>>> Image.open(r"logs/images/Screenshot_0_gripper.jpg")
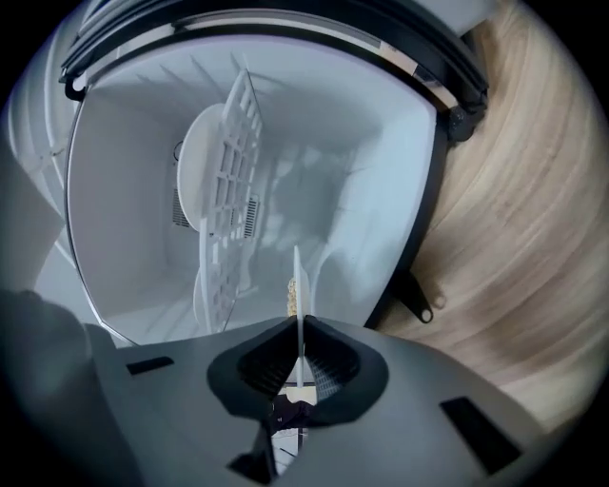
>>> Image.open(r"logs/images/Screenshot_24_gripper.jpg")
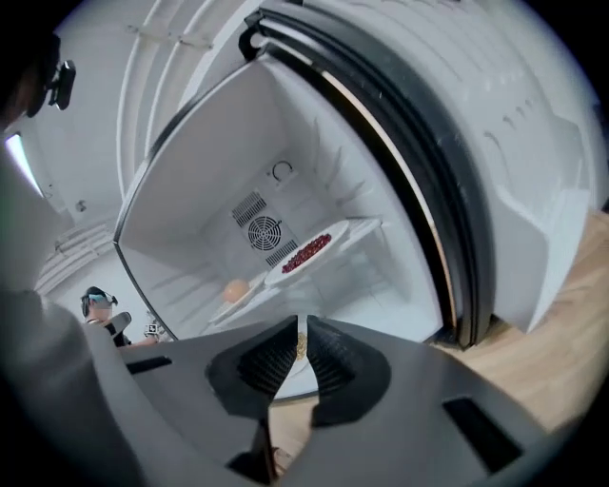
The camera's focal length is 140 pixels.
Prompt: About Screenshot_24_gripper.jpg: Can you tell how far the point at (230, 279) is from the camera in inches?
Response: 15

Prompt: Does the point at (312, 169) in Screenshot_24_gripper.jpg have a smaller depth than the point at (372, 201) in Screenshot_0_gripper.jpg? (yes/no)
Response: No

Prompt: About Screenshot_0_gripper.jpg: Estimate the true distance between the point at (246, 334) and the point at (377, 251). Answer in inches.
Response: 5

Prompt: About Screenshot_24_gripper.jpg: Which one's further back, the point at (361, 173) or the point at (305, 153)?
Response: point at (305, 153)

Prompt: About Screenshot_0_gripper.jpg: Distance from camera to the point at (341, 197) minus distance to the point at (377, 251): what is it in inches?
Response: 4

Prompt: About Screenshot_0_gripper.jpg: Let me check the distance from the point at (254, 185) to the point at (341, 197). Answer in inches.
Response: 7

